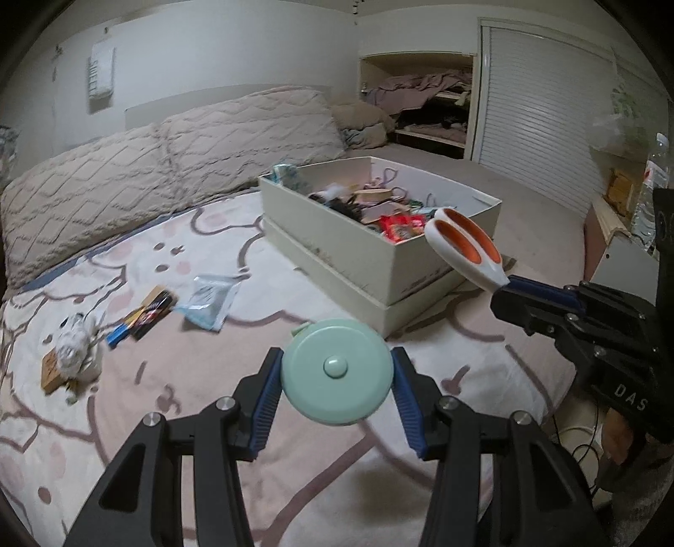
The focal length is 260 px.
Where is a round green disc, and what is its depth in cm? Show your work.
Position in the image: (338, 365)
Endpoints: (281, 372), (393, 372)
Size in the image = 393 − 281 = 112 px
Real size ≈ 4.7 cm
Distance from the camera = focal length × real size / size in the image = 260 × 4.7 / 112 = 10.9 cm
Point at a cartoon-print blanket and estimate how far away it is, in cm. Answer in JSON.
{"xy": [321, 485], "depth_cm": 15.2}
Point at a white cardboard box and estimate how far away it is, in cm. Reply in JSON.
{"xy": [387, 270], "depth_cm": 22.6}
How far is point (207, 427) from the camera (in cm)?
6.3
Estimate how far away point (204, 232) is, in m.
0.458
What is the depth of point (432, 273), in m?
0.270
